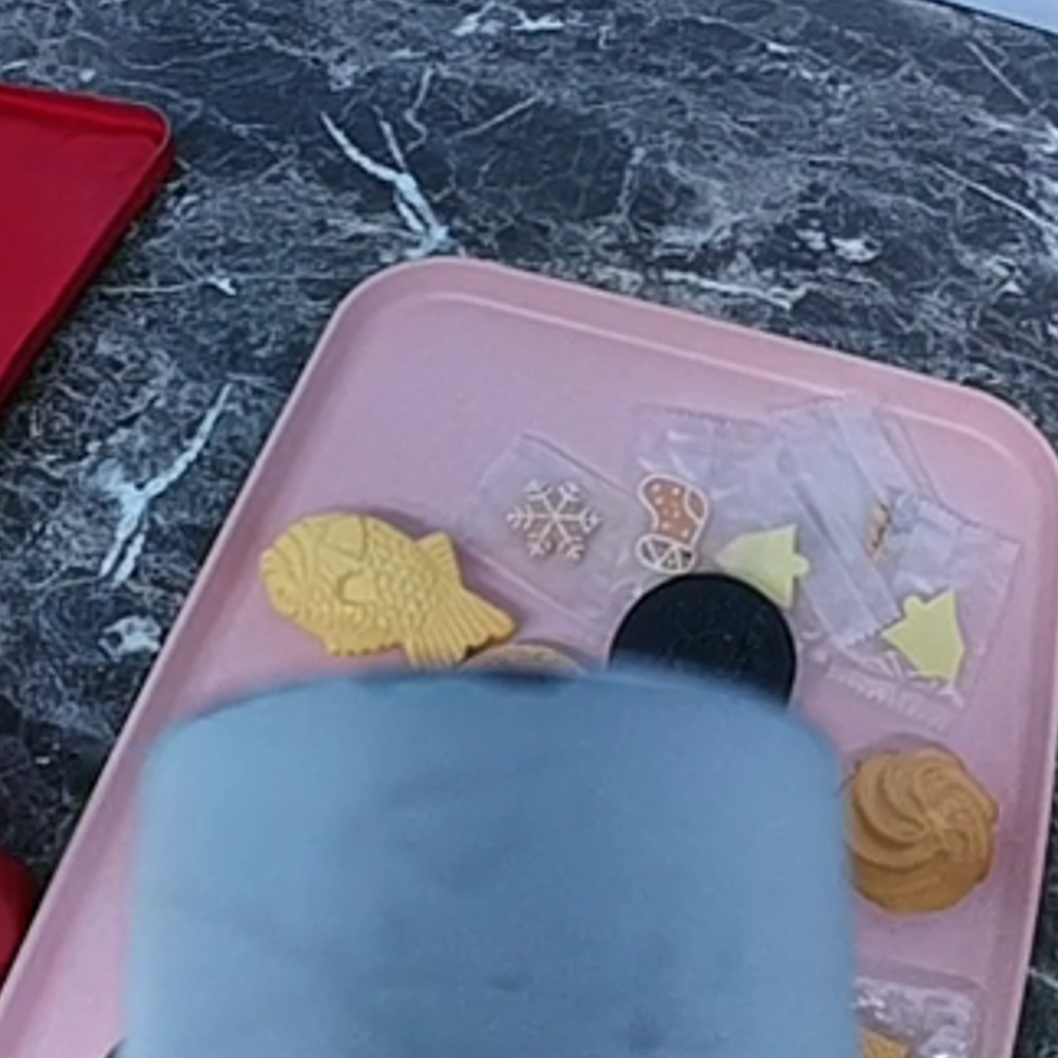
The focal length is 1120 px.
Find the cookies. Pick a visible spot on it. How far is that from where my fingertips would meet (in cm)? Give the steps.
Where the fingertips would meet: pixel (471, 958), depth ≈ 9.4 cm
Cookies: pixel (371, 587), depth ≈ 26.9 cm
Forward = object depth − fingertip depth = 26.9 − 9.4 = 17.5 cm
Right of the fingertips ≈ -2.4 cm
Down from the fingertips ≈ -0.4 cm
Straight-line distance = √(forward² + right² + down²) = √(17.5² + (-2.4)² + (-0.4)²) = 17.7 cm
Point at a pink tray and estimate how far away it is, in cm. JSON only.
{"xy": [437, 371], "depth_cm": 32.6}
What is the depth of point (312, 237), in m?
0.36
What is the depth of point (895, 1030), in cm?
21.2
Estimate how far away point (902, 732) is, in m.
0.26
